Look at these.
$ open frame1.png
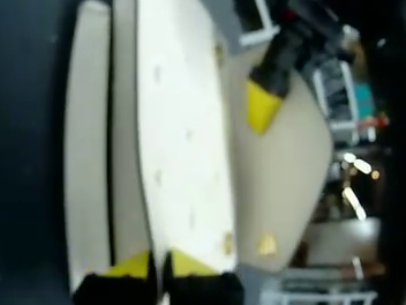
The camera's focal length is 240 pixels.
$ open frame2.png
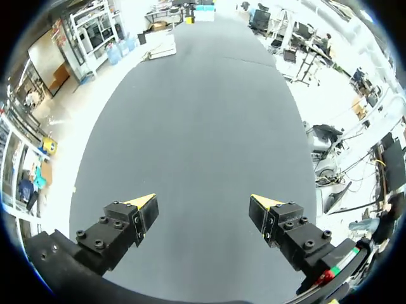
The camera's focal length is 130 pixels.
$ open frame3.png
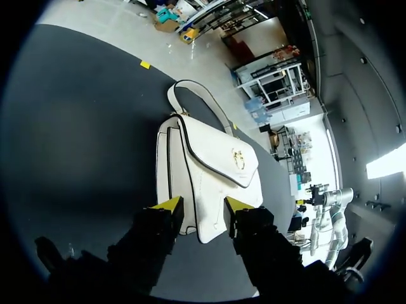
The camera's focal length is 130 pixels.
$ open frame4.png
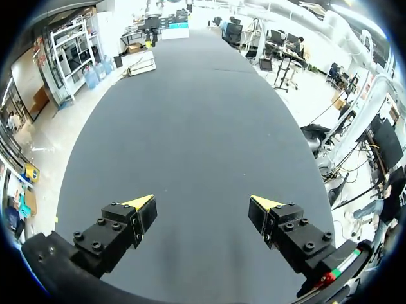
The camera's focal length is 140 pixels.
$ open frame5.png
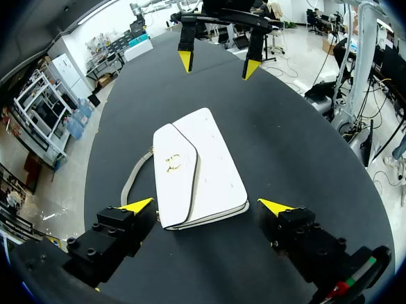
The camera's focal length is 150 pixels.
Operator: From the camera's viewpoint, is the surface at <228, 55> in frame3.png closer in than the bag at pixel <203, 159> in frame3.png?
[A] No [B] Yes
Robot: [A]
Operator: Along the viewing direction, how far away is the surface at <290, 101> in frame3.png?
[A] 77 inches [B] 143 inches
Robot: [B]
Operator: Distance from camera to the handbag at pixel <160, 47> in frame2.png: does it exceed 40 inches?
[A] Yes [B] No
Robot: [B]
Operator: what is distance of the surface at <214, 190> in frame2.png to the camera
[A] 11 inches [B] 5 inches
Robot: [A]
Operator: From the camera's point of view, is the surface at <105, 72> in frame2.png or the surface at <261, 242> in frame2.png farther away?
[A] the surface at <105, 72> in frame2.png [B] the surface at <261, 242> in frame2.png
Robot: [A]
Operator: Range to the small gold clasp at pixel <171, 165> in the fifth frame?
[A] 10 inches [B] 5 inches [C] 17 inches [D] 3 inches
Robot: [A]
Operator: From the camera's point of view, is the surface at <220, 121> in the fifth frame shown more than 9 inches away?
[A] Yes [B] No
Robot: [A]
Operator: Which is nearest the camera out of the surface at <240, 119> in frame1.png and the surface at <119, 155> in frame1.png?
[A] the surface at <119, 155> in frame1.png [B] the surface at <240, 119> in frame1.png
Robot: [A]
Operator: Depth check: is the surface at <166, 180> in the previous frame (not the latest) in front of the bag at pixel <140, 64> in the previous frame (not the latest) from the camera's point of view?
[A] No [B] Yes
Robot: [B]
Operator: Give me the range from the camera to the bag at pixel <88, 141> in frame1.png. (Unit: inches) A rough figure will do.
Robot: 5 inches
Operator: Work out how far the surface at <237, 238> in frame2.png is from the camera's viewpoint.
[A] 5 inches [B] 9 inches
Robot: [B]
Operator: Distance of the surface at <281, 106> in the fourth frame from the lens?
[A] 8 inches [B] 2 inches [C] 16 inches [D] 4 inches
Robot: [C]
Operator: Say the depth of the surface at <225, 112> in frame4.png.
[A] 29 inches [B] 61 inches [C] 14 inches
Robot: [C]
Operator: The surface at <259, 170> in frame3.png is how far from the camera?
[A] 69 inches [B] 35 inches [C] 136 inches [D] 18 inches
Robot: [D]
